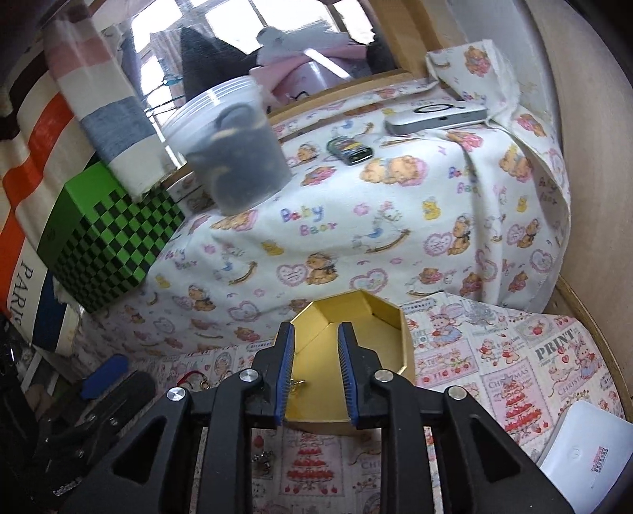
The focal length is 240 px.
Give the depth of the spot at x=210, y=414 relative to the camera. No need to be exact. -> ~62 millimetres.
Let me check the distance from the spot at x=366, y=371 to the spot at x=203, y=115. No need to be exact. -> ~193 millimetres.
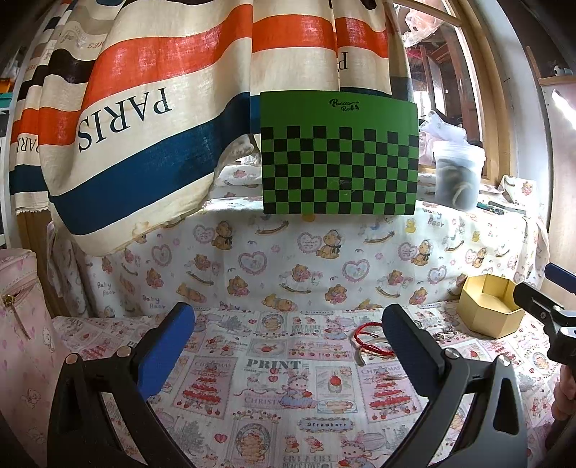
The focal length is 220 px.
Give the depth of the spot at x=201, y=340 relative to the camera. No need to be exact. -> ~235 millimetres.
Let me check the distance from the spot at x=176, y=195 to the spot at x=201, y=340. No need to be exact. -> ~179 millimetres.
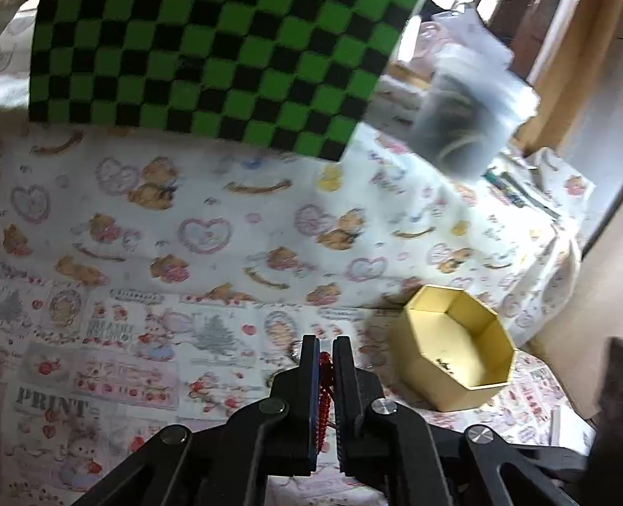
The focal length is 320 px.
Give the depth of the spot at x=365, y=342 relative to the camera. No need to be exact. -> ~267 millimetres.
Let me check the distance from the spot at x=232, y=324 to the spot at x=418, y=217. No need to be exact. -> ~167 millimetres.
